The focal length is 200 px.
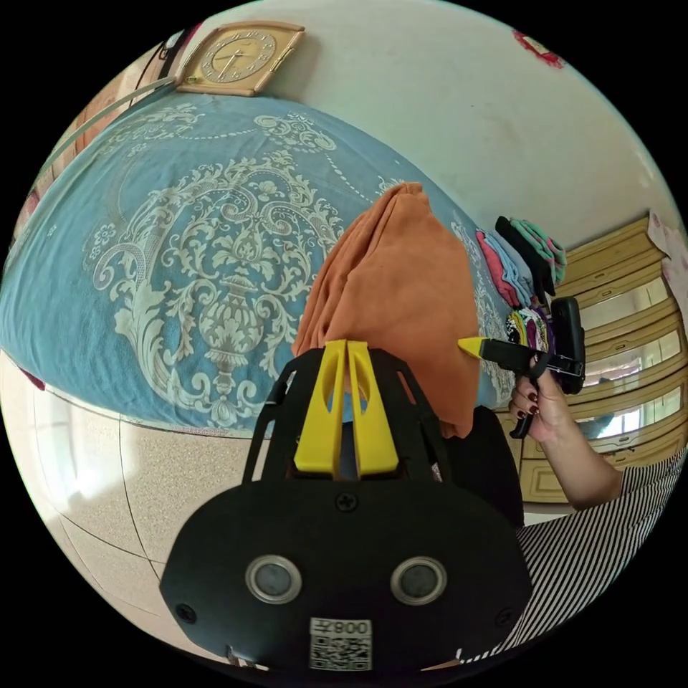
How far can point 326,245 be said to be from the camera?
1.106 ft

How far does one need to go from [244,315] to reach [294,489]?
0.770 feet

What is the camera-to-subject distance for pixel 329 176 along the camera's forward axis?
0.396 m

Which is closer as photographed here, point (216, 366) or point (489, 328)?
point (216, 366)

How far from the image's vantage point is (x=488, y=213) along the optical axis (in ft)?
3.164

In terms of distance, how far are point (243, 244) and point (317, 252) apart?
0.409ft

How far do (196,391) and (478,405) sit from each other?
66.3cm

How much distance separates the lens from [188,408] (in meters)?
0.185

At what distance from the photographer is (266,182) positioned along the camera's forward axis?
0.300 m

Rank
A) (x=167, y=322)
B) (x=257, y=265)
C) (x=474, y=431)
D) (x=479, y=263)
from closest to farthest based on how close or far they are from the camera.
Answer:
(x=167, y=322) < (x=257, y=265) < (x=474, y=431) < (x=479, y=263)

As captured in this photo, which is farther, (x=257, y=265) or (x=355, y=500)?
(x=257, y=265)

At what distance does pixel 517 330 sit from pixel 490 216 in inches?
33.13

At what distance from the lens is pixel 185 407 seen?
0.182 metres

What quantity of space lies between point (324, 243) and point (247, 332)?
0.216 m

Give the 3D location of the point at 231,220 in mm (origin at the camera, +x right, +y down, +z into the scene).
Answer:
(-181, -203, 250)

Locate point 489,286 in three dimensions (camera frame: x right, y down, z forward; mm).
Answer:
(720, -309, 823)

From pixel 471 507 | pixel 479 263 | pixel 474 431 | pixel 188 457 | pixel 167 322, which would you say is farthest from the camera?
pixel 479 263

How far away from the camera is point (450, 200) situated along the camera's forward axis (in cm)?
88.5

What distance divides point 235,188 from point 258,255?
166mm

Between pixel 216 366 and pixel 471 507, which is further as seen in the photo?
pixel 216 366

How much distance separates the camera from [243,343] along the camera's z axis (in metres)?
0.228

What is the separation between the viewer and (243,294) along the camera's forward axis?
0.241m

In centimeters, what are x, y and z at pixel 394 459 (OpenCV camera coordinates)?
(1.7, 3.9, 6.2)
